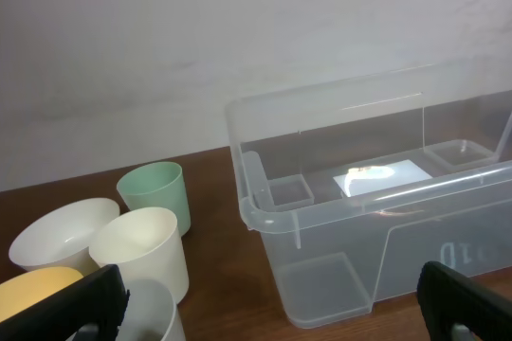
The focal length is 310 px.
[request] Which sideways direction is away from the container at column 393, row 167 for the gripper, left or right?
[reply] left
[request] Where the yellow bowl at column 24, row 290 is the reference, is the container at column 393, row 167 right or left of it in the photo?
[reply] right
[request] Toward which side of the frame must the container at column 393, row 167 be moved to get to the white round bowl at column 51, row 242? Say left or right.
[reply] left
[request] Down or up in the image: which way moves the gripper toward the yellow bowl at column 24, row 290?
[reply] down
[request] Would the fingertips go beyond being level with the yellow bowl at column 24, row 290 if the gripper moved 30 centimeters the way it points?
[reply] yes
